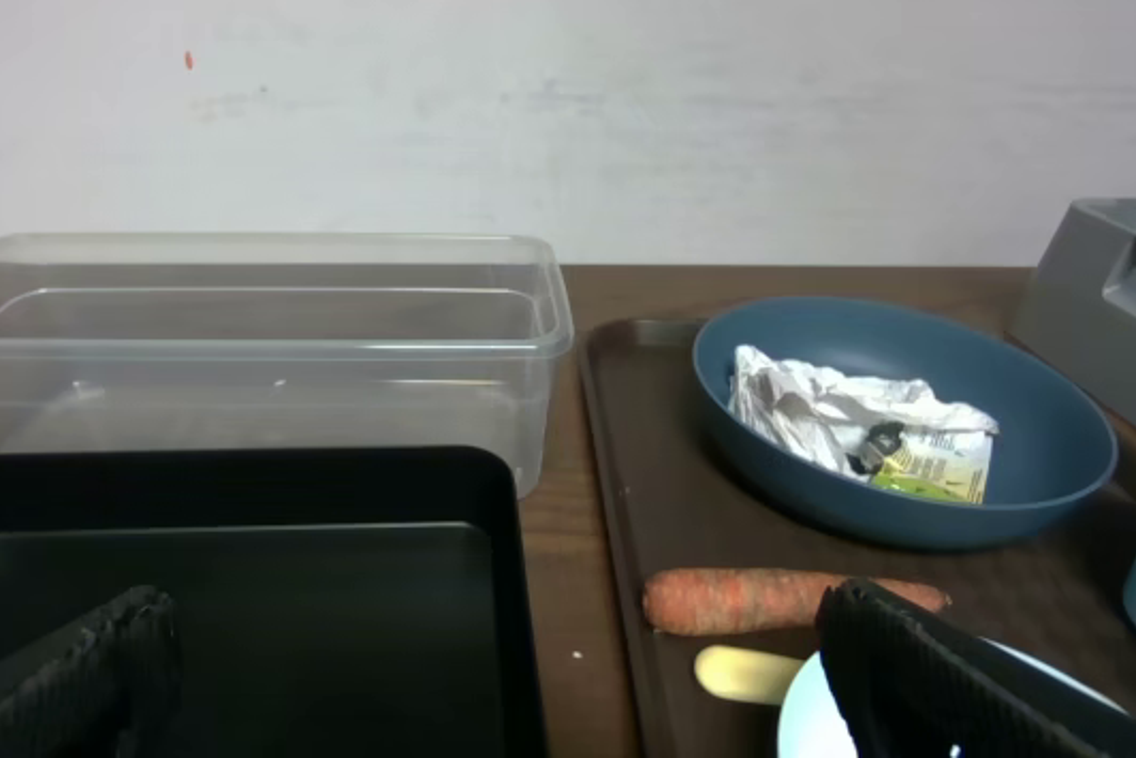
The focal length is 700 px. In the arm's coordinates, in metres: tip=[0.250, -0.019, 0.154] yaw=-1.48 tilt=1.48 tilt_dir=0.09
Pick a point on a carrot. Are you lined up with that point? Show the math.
Carrot: at (701, 601)
Spot straight below the gripper: below the picture
Error right in the picture ≈ 0.089 m
Error up in the picture ≈ 0.128 m
Picture right, in the arm's axes = (cos(yaw), sin(yaw)) = (cos(-1.48), sin(-1.48)) = (0.091, -0.996)
Picture up, in the arm's axes = (-sin(yaw), cos(yaw)) = (0.996, 0.091)
Move = error right × picture right + error up × picture up = 0.089 × (0.091, -0.996) + 0.128 × (0.996, 0.091) = (0.136, -0.077) m
New position = tip + move = (0.250, -0.019) + (0.136, -0.077) = (0.386, -0.096) m
Distance to move = √(0.136² + (-0.077)²) = 0.156 m
Lined up (within 0.02 m)? 0.156 ≥ 0.02, so no
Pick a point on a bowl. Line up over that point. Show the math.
Bowl: at (863, 338)
Spot straight below the gripper: below the picture
Error right in the picture ≈ 0.242 m
Error up in the picture ≈ 0.331 m
Picture right, in the arm's axes = (cos(yaw), sin(yaw)) = (cos(-1.48), sin(-1.48)) = (0.091, -0.996)
Picture up, in the arm's axes = (-sin(yaw), cos(yaw)) = (0.996, 0.091)
Move = error right × picture right + error up × picture up = 0.242 × (0.091, -0.996) + 0.331 × (0.996, 0.091) = (0.352, -0.211) m
New position = tip + move = (0.250, -0.019) + (0.352, -0.211) = (0.602, -0.230) m
Distance to move = √(0.352² + (-0.211)²) = 0.410 m
Lined up to begin with (within 0.02 m)? 0.410 ≥ 0.02, so no
